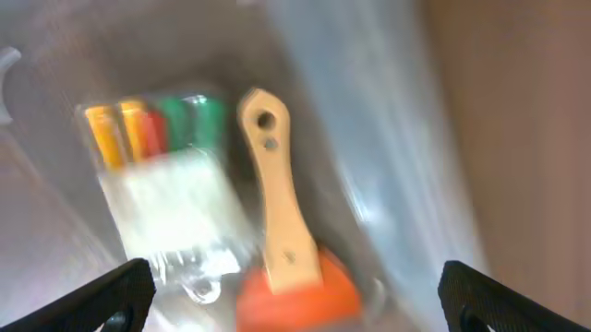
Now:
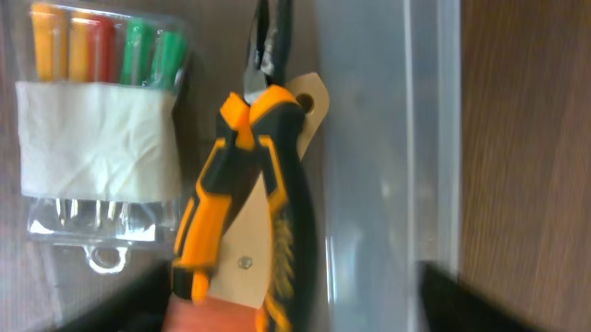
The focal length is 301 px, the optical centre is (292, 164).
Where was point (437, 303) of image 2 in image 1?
on the gripper
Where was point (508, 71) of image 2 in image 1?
out of view
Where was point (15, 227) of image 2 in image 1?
hidden
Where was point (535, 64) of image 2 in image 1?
out of view
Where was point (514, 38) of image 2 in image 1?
out of view
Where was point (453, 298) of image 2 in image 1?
on the gripper
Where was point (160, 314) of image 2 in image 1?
on the gripper
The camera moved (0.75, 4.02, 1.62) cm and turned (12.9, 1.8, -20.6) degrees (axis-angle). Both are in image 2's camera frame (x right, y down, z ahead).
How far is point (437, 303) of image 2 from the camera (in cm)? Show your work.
Same point in image 1: it moves with the camera, so can't triangulate
Estimated depth ≈ 7.6 cm
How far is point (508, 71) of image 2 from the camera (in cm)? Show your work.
Same point in image 1: out of view, so can't triangulate
Estimated depth ≈ 19.9 cm
